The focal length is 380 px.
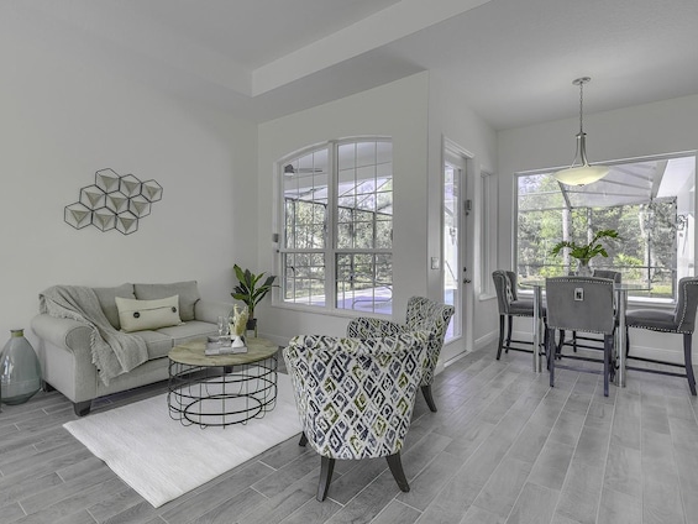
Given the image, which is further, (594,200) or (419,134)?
(594,200)

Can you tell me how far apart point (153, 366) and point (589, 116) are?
18.7 feet

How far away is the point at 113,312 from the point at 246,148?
8.85ft

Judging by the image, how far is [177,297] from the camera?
153 inches

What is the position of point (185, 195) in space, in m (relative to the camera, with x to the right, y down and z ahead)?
(-1.90, -0.77, 4.39)

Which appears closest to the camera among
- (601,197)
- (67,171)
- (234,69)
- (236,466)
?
(236,466)

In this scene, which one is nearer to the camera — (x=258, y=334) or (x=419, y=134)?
(x=419, y=134)

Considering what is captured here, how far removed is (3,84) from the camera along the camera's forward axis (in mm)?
3035

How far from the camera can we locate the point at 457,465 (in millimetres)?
2196

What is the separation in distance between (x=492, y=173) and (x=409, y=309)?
3144mm

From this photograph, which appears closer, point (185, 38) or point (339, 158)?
point (185, 38)

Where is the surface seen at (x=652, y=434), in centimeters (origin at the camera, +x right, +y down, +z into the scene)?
(200, 114, 264)

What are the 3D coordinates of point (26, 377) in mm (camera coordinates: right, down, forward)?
(-2546, 911, 2924)

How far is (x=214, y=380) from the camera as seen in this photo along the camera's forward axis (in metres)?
3.49

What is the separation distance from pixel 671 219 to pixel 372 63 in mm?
3924

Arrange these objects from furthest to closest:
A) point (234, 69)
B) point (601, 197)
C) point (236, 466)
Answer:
1. point (601, 197)
2. point (234, 69)
3. point (236, 466)

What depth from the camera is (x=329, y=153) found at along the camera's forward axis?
4.64 metres

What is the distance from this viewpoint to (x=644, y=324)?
11.8ft

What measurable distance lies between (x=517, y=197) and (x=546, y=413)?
3.45 meters

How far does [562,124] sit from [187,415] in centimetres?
546

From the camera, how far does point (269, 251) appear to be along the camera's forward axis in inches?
203

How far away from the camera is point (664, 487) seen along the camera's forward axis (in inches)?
80.2

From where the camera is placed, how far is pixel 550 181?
17.6 feet
